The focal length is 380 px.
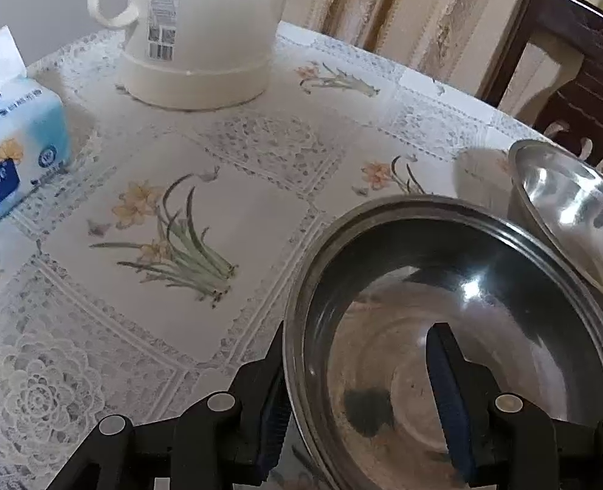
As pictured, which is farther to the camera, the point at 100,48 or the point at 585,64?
the point at 585,64

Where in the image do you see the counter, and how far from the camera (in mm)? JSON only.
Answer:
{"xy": [265, 162], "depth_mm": 222}

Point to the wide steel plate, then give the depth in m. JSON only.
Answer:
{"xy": [484, 309], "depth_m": 0.156}

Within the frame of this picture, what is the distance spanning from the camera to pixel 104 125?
8.41 inches

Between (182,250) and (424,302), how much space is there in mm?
112

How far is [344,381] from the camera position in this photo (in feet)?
0.434

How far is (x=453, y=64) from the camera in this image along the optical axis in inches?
23.03

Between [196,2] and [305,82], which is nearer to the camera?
[196,2]

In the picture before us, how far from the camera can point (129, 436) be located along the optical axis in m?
0.070

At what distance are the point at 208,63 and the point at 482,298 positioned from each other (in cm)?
21.7

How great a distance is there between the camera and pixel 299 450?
0.406 feet

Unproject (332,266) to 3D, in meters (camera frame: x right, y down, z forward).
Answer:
(0.010, 0.007, 0.125)

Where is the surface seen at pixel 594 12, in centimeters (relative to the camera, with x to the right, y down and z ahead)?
(46.9, -39.4, 38.7)

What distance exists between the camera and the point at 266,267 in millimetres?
175

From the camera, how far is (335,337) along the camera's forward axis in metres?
0.139

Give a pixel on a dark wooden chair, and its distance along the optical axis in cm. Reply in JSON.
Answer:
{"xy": [593, 65], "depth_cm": 44.2}

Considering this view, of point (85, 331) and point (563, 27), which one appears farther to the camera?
point (563, 27)

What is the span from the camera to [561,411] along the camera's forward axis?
4.86 inches

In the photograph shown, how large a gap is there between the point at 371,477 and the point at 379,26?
0.646 m

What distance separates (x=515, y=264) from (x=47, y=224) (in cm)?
22.9
